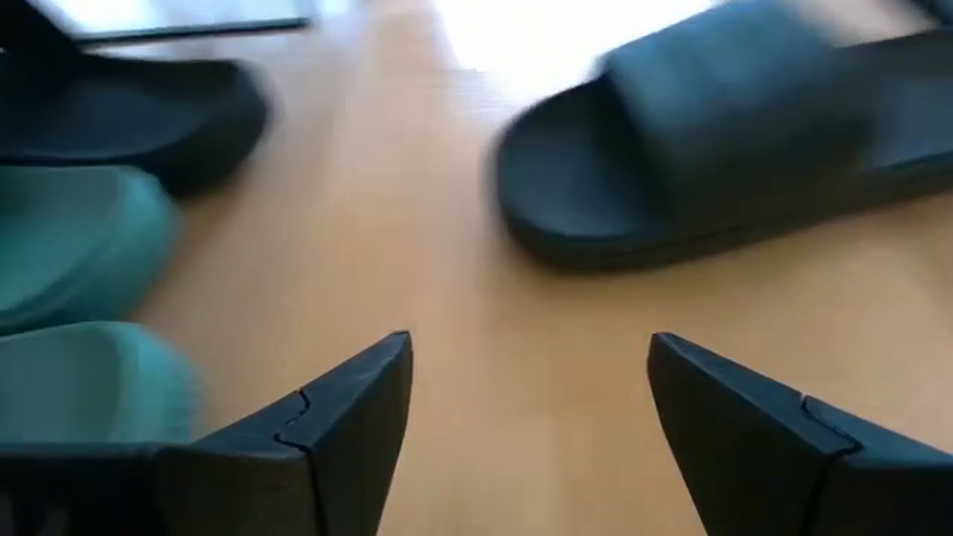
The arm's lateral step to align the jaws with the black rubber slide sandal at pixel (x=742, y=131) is 7.9 cm to the right.
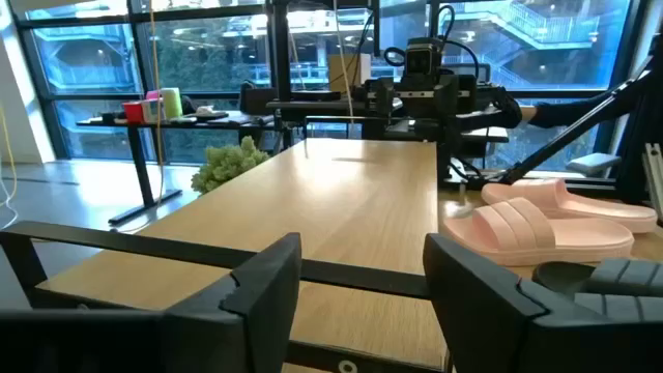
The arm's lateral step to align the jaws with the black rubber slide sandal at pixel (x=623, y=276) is 27.0 cm to the right.
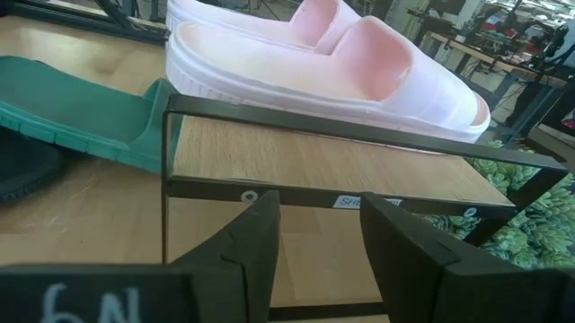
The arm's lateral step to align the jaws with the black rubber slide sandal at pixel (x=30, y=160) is 24.6 cm to the left.
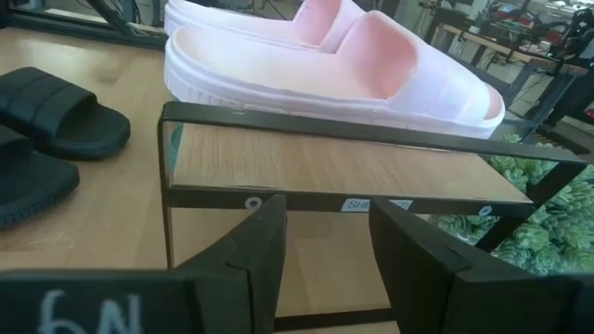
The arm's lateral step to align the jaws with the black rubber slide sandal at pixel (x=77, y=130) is 24.6 cm to the left.
